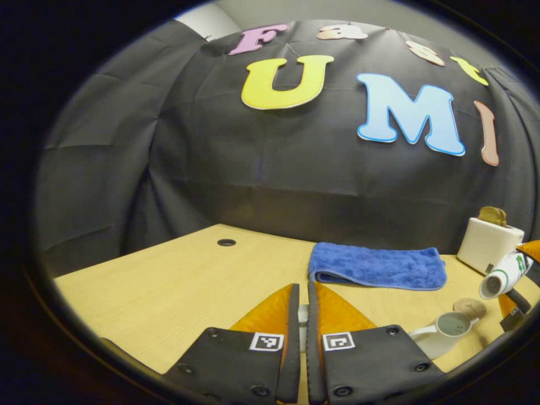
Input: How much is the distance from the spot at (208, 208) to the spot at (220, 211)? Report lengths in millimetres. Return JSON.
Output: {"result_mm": 56}
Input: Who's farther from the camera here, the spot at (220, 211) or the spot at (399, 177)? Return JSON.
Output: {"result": "spot at (220, 211)"}
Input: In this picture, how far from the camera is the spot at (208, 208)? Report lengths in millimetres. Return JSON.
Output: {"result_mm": 747}
